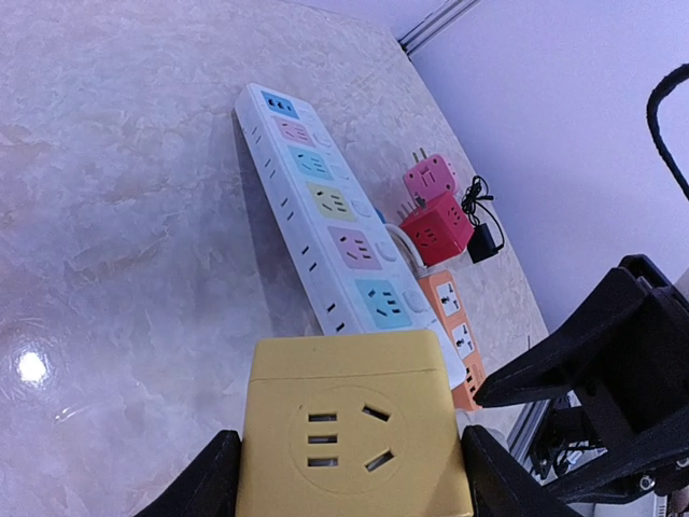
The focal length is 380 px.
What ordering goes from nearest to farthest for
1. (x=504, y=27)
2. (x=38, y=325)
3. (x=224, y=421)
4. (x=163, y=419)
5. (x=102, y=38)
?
1. (x=38, y=325)
2. (x=163, y=419)
3. (x=224, y=421)
4. (x=102, y=38)
5. (x=504, y=27)

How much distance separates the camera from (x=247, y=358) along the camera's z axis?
0.27 metres

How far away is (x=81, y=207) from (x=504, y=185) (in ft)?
2.29

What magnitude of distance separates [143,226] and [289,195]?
10.9 centimetres

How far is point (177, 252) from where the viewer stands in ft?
0.85

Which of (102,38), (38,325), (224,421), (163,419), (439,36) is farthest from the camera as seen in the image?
(439,36)

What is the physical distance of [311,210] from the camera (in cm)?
25.5

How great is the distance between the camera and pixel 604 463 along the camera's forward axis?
105 mm

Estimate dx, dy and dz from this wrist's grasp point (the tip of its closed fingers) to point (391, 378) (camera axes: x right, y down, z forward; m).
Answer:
(0.011, -0.018, 0.008)

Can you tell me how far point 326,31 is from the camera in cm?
50.9

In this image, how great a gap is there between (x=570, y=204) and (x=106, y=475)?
29.69 inches

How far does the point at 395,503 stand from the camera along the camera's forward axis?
76 mm

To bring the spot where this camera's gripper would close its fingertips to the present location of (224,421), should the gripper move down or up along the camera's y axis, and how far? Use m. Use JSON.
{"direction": "down", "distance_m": 0.062}

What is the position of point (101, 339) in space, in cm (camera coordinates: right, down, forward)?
(-15.5, 5.1, 20.4)

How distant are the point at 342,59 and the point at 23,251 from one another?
478 mm

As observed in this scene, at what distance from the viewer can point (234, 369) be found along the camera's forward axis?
0.849 ft

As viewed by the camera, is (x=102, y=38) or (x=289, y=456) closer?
(x=289, y=456)

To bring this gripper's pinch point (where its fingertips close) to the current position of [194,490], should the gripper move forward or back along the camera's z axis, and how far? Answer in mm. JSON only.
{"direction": "back", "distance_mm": 30}

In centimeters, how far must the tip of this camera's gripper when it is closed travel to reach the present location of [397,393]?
2.0

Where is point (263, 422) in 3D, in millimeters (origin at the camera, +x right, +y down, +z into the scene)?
(-22, 44, 94)

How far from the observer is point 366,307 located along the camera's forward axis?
0.23m

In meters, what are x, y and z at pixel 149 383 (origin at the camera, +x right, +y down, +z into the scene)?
(-0.127, 0.081, 0.215)

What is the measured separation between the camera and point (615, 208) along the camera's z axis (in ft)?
1.84

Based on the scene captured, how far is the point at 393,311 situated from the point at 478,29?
0.69 m

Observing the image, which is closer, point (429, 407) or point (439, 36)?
point (429, 407)

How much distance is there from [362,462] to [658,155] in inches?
27.79

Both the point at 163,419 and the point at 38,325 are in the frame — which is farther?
the point at 163,419
